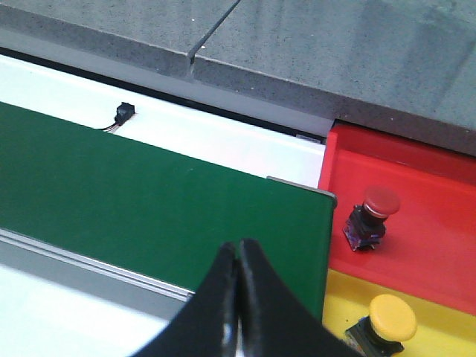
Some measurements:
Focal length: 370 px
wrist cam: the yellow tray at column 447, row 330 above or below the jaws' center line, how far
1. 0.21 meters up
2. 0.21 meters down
2.
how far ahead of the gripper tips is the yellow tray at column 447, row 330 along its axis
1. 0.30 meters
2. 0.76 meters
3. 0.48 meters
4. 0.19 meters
4.
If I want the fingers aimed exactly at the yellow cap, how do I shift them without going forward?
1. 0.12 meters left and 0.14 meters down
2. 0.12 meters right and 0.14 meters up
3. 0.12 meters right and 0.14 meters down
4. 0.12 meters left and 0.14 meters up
3.
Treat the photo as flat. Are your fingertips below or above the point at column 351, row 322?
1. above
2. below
1.
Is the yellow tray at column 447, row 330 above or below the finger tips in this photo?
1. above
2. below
2.
